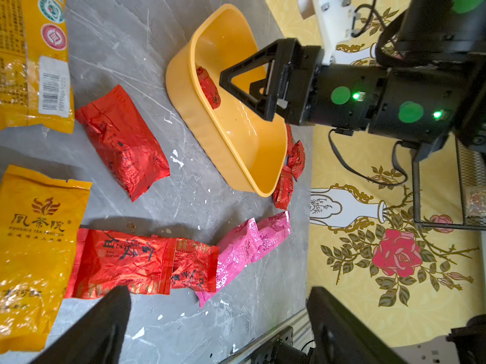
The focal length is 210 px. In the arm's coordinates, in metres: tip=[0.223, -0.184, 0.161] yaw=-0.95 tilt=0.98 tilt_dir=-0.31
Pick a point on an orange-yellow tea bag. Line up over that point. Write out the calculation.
Orange-yellow tea bag: pixel (4, 300)
Spot straight below the gripper: (93, 246)
Offset right in the image ≈ -0.058 m
Offset up in the image ≈ -0.016 m
Image right, in the arm's axes = (cos(yaw), sin(yaw)) = (cos(-0.95), sin(-0.95)) = (0.582, -0.813)
Image up, in the arm's axes = (-sin(yaw), cos(yaw)) = (0.813, 0.582)
Move = offset right × image right + offset up × image up = -0.058 × (0.582, -0.813) + (-0.016) × (0.813, 0.582) = (-0.047, 0.038) m
New position = tip + move = (0.223, -0.184) + (-0.047, 0.038) = (0.176, -0.146) m
Length of the move = √((-0.047)² + 0.038²) = 0.060 m
Already lined up (within 0.02 m)? 0.060 ≥ 0.02, so no
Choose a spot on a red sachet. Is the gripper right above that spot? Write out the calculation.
Red sachet: pixel (126, 145)
Spot straight below the gripper: (93, 246)
Offset right in the image ≈ 0.019 m
Offset up in the image ≈ 0.086 m
Image right, in the arm's axes = (cos(yaw), sin(yaw)) = (cos(-0.95), sin(-0.95)) = (0.582, -0.813)
Image up, in the arm's axes = (-sin(yaw), cos(yaw)) = (0.813, 0.582)
Move = offset right × image right + offset up × image up = 0.019 × (0.582, -0.813) + 0.086 × (0.813, 0.582) = (0.081, 0.035) m
New position = tip + move = (0.223, -0.184) + (0.081, 0.035) = (0.304, -0.149) m
Length of the move = √(0.081² + 0.035²) = 0.088 m
Lined up (within 0.02 m)? 0.088 ≥ 0.02, so no
